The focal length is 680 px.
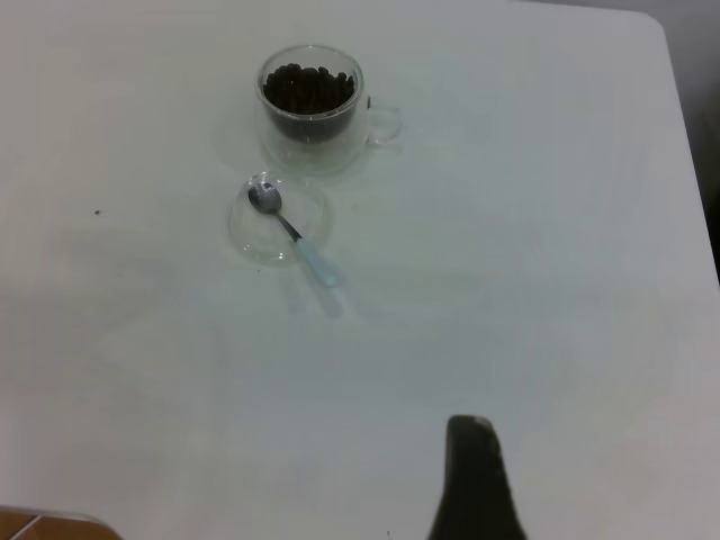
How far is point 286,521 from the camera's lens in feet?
1.450

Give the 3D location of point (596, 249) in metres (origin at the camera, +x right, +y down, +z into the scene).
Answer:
(0.196, -0.022, 0.557)

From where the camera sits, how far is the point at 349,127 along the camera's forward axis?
591mm

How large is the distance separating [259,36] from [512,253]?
13.03 inches

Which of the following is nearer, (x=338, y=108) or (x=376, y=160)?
(x=338, y=108)

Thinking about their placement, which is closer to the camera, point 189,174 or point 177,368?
point 177,368

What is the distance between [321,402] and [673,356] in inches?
10.31

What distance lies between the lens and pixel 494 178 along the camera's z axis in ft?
1.939

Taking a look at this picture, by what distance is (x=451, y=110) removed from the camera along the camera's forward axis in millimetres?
630

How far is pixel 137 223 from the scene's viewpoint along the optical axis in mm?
555

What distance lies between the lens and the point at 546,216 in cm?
57.2

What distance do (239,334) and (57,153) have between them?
0.237 metres

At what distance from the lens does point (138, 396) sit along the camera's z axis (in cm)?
48.1

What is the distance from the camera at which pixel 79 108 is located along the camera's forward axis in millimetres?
615

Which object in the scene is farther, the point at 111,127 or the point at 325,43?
the point at 325,43

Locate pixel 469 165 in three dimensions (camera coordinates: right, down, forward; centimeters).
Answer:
(10.1, -9.6, 59.8)

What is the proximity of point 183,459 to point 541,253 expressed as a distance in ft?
1.030

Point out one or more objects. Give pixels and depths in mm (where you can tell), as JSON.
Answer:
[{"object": "spoon", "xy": [298, 239], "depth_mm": 553}, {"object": "lid", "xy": [262, 234], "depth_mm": 554}, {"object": "glass cup", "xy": [309, 101]}]
